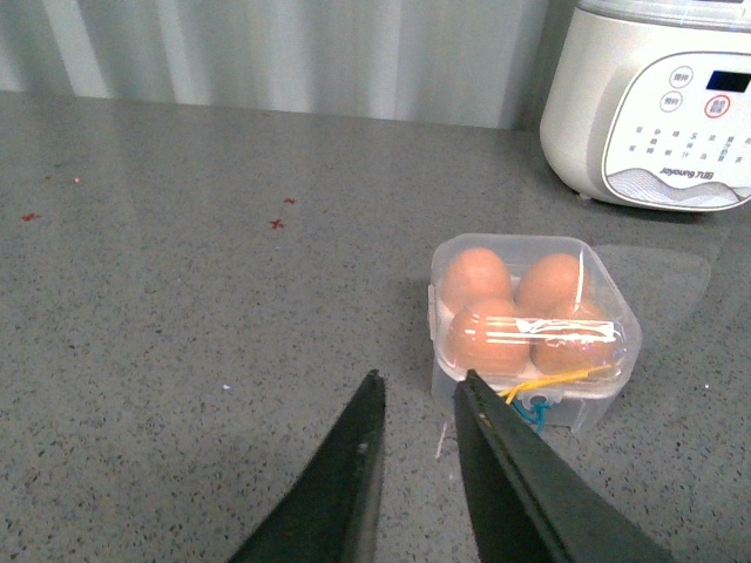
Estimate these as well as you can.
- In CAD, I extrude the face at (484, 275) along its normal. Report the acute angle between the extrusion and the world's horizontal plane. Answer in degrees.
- 64 degrees
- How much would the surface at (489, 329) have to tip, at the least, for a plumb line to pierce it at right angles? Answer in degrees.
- 31 degrees
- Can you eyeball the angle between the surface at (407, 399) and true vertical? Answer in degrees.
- 90 degrees
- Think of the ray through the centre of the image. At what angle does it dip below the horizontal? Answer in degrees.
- 35 degrees
